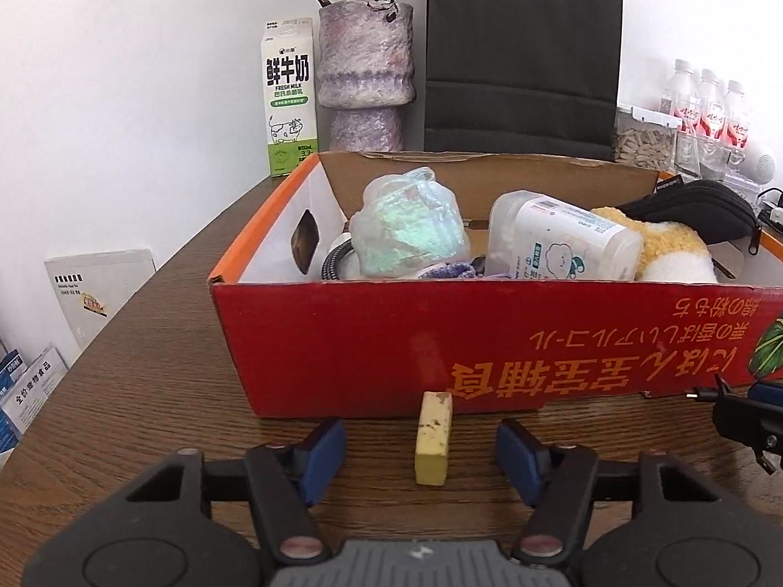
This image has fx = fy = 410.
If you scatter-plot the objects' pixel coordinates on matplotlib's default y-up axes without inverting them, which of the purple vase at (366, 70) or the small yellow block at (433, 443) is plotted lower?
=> the purple vase
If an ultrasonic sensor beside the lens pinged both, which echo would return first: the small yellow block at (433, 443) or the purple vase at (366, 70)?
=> the small yellow block
